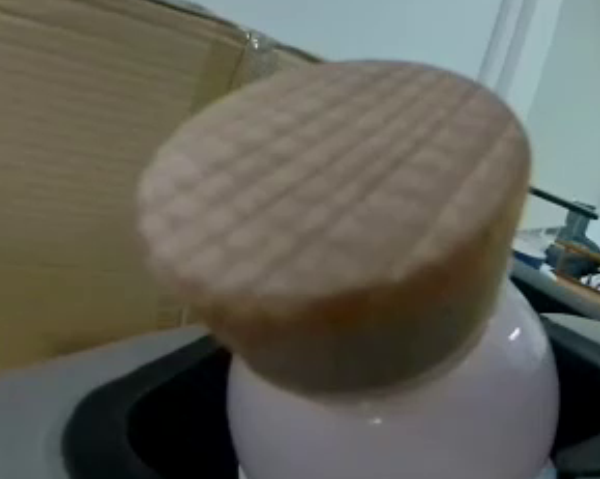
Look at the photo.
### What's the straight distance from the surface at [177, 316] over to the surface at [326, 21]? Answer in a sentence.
The surface at [326, 21] lies at a distance from the surface at [177, 316] of about 0.228 metres.

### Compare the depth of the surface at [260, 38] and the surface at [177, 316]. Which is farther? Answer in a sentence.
Between the surface at [260, 38] and the surface at [177, 316], the greater distance from the camera belongs to the surface at [177, 316].

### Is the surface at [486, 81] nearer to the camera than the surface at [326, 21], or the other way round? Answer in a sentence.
Checking the surface at [326, 21] against the surface at [486, 81], the one with less depth is the surface at [326, 21].

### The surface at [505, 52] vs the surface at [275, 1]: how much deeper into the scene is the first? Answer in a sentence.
The distance from the camera to the surface at [505, 52] exceeds that to the surface at [275, 1] by 0.109 metres.

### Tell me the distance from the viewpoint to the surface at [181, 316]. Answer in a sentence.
Along the camera's viewing axis, the surface at [181, 316] is 0.217 metres out.

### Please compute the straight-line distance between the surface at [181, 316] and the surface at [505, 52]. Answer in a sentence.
The distance separating the surface at [181, 316] and the surface at [505, 52] is roughly 0.428 metres.

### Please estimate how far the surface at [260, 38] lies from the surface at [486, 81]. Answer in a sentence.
Measured in 3D, the distance from the surface at [260, 38] to the surface at [486, 81] is 0.289 metres.

